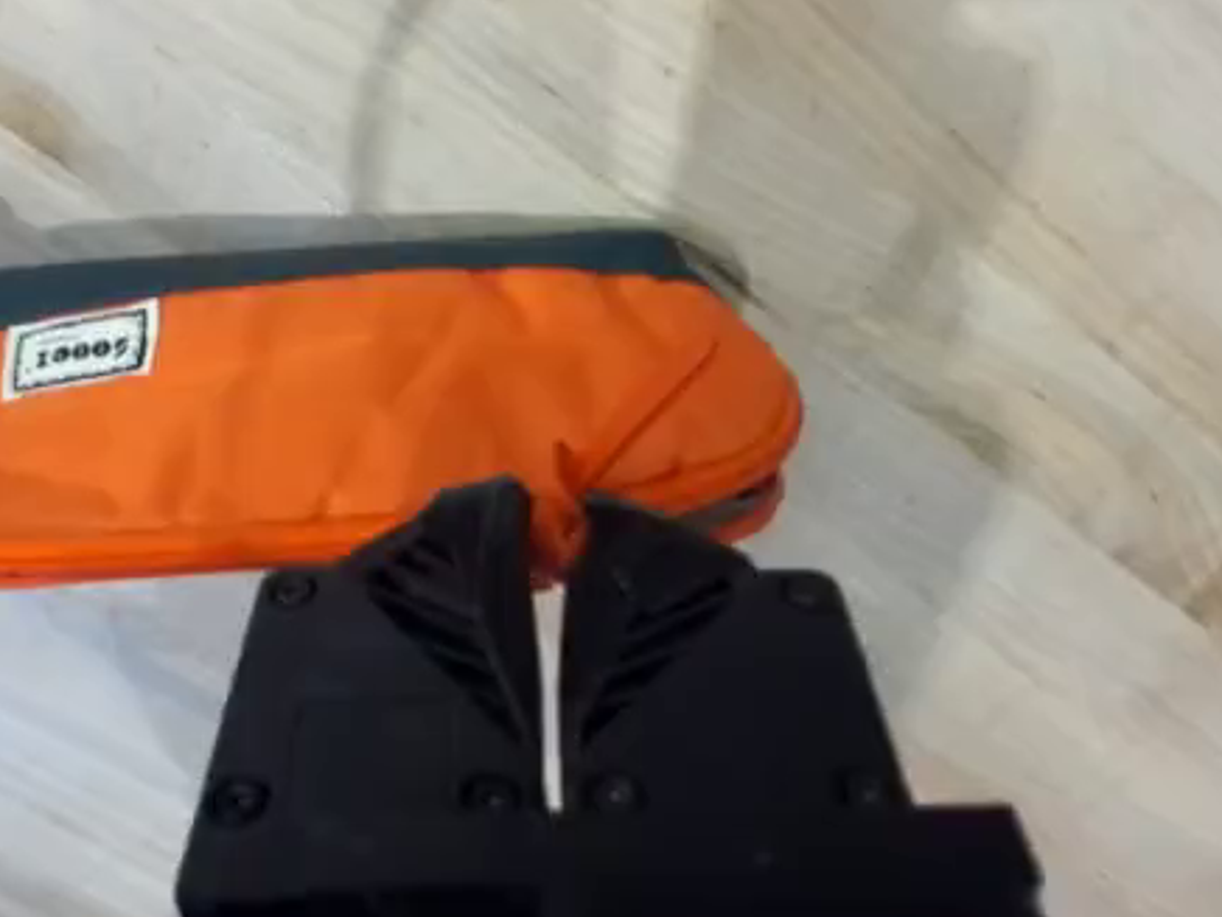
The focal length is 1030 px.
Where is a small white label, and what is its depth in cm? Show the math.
Pixel: (71, 351)
Edge pixels: (6, 364), (154, 336)
Size in the image = √((154 − 6)² + (364 − 336)²) = 151 px
True size ≈ 3.8 cm
Depth = focal length × true size / size in the image = 1030 × 3.8 / 151 = 25.9 cm
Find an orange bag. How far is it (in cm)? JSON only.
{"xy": [141, 416], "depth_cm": 23.3}
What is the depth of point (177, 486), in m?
0.225
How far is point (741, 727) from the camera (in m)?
0.120
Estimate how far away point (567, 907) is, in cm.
9.5
